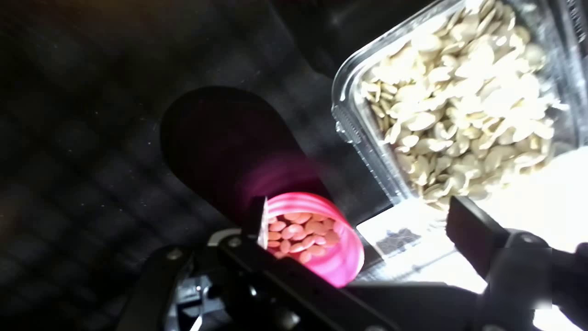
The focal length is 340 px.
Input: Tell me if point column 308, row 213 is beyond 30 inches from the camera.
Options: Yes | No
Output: No
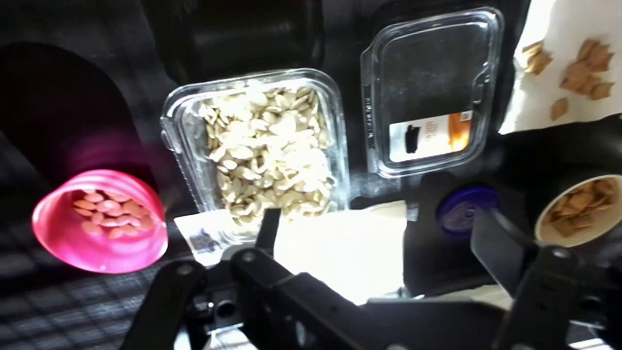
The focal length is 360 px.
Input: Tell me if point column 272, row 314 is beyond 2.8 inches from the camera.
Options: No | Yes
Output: Yes
